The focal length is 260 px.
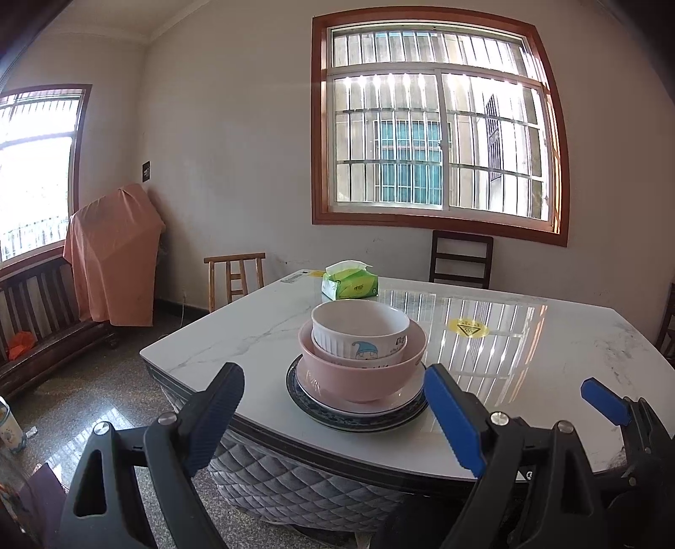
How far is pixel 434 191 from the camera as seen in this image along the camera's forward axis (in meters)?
1.373

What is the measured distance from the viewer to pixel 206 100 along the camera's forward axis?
1453mm

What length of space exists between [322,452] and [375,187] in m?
1.524

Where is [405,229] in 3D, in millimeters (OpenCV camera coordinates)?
(384, -330, 1312)

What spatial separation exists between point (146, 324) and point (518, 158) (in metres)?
2.988

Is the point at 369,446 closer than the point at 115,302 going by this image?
Yes

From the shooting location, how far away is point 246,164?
1.514 metres

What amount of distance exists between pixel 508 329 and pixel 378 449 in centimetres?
43.6

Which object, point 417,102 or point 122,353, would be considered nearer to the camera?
point 417,102

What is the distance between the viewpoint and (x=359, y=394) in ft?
0.774

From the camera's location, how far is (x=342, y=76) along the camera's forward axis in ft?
4.110

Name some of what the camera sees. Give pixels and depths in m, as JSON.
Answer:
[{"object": "green tissue pack", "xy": [349, 283], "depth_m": 0.670}, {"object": "white marble table", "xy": [527, 380], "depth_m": 0.314}, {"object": "pink bowl", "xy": [363, 374], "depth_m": 0.225}, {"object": "white plate", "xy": [401, 401], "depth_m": 0.266}, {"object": "yellow sticker", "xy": [468, 327], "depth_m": 0.509}, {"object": "blue-rimmed plate", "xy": [363, 422], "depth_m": 0.247}]

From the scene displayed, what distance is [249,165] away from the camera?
4.950 feet

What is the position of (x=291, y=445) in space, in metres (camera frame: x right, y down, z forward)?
(-0.049, 0.180, 0.263)

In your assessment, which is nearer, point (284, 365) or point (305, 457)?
point (305, 457)

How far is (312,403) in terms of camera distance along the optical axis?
26.5 cm

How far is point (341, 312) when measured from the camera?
30.8 centimetres

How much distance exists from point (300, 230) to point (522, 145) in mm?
1509
